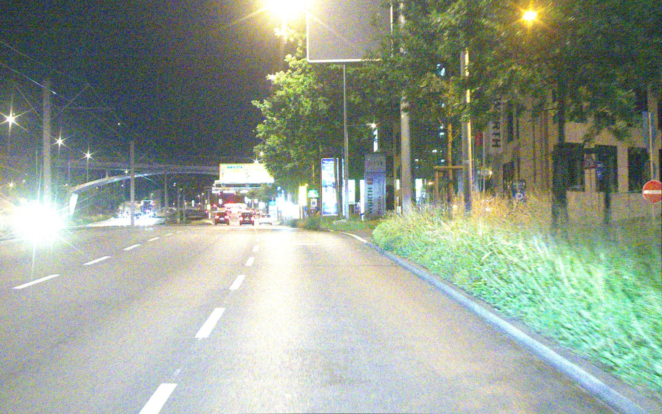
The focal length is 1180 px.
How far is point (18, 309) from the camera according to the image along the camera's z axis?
14.8m

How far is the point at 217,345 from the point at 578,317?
3502 mm

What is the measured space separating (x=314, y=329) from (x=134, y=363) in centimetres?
321

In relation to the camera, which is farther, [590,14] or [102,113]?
[102,113]

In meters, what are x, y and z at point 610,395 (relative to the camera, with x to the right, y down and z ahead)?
(2.02, 1.38, 8.48)

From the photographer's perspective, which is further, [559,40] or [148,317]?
[559,40]

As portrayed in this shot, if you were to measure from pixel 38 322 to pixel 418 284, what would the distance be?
303 inches

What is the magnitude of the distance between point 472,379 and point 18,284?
1083 cm

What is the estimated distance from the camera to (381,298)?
17.0m

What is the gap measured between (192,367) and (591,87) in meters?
8.42

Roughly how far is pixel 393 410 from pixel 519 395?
1.22 metres

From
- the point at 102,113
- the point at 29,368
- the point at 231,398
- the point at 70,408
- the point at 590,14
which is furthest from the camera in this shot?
the point at 102,113

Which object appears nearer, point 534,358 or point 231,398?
point 231,398

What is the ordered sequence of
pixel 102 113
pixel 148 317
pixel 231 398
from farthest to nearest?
pixel 102 113, pixel 148 317, pixel 231 398

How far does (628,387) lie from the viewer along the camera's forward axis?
8.48 m

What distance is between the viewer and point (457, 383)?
9450 mm

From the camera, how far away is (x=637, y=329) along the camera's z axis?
9823 millimetres

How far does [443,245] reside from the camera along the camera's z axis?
71.7 feet

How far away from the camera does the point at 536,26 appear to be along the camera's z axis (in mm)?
15643

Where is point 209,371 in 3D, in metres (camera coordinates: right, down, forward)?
(-1.01, 1.42, 10.00)

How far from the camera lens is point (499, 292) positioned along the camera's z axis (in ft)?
48.3

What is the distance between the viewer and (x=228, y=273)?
21.8 metres

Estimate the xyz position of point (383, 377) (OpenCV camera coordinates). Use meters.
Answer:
(0.45, 1.43, 9.73)
